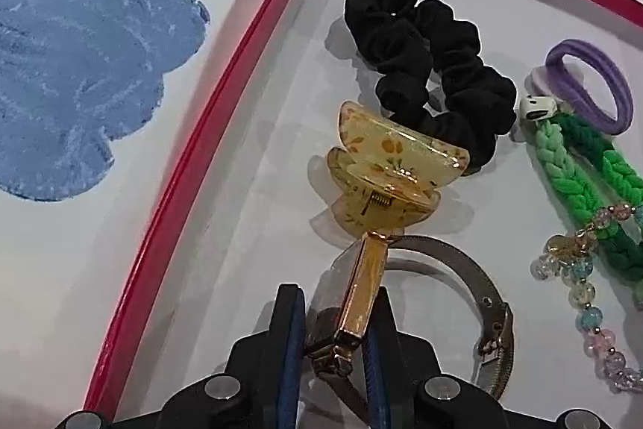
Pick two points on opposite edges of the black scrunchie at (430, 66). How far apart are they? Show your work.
True span ~ 7.8 cm
Edge pixels: (344, 9), (510, 127)
Span in pixels = sqrt((510 - 344)**2 + (127 - 9)**2) = 204 px
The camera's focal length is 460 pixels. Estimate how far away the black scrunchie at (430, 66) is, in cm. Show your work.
Distance from the camera = focal length * true span / span in pixels = 460 * 7.8 / 204 = 17.6 cm
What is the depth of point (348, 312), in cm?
10.5
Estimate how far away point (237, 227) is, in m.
0.14
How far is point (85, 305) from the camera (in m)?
0.11
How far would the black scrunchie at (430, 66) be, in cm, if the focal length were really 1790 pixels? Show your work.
Distance from the camera = focal length * true span / span in pixels = 1790 * 7.8 / 204 = 68.4 cm
